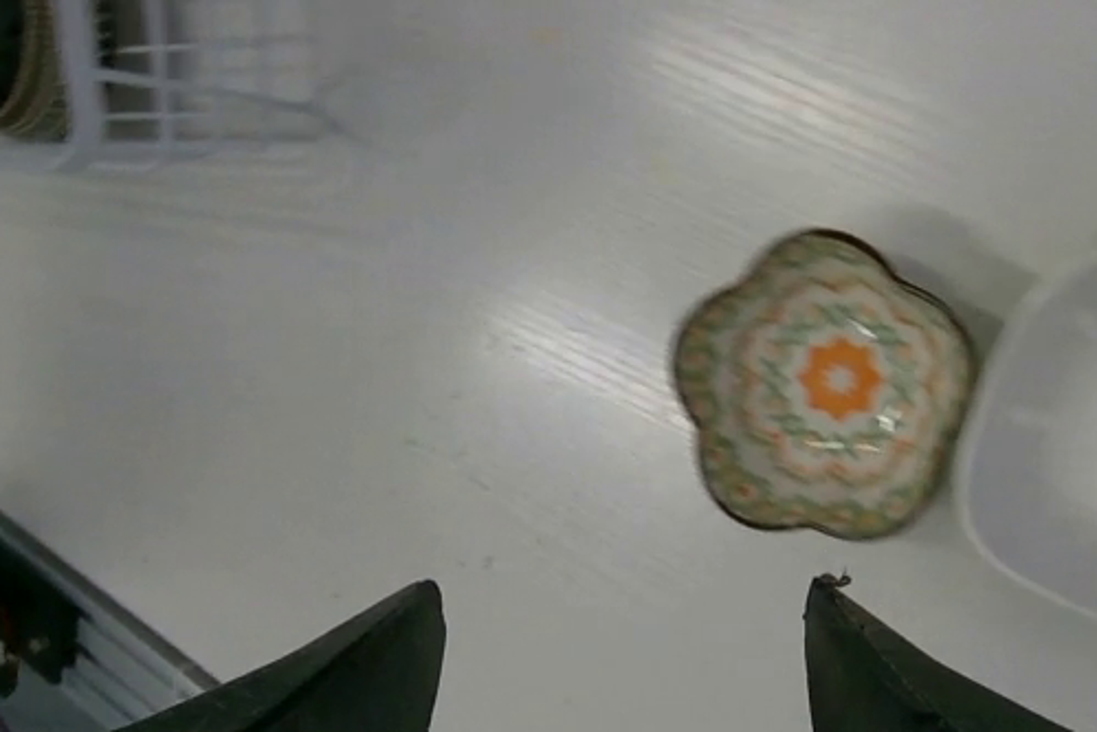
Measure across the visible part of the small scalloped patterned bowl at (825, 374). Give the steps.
Actual size: about 9.6 cm
Edges: (702, 303), (936, 486)
Apparent size = sqrt((936 - 702)^2 + (486 - 303)^2) = 297 px
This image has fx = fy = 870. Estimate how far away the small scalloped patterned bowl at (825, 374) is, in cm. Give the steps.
Distance = focal length * actual size / apparent size = 870 * 9.6 / 297 = 28.1 cm
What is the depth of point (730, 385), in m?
0.312
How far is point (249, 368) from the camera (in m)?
0.449
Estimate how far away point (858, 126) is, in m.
0.289
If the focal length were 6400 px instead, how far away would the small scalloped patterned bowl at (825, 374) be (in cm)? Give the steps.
Distance = focal length * actual size / apparent size = 6400 * 9.6 / 297 = 206.9 cm
